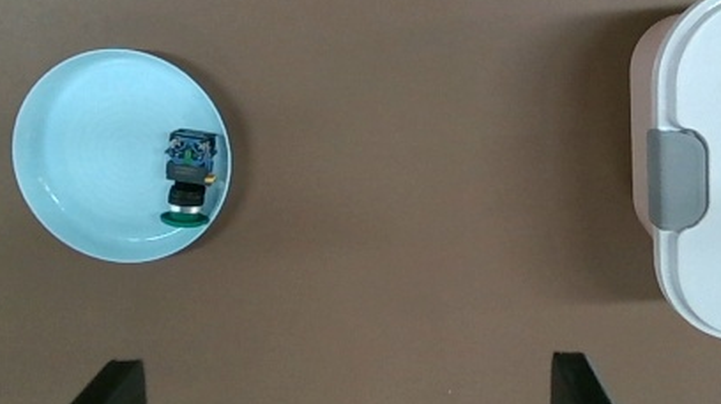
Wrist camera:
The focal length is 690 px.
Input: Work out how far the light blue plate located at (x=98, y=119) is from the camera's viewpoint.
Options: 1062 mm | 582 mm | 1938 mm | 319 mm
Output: 582 mm
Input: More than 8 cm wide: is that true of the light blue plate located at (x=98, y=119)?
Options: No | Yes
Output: Yes
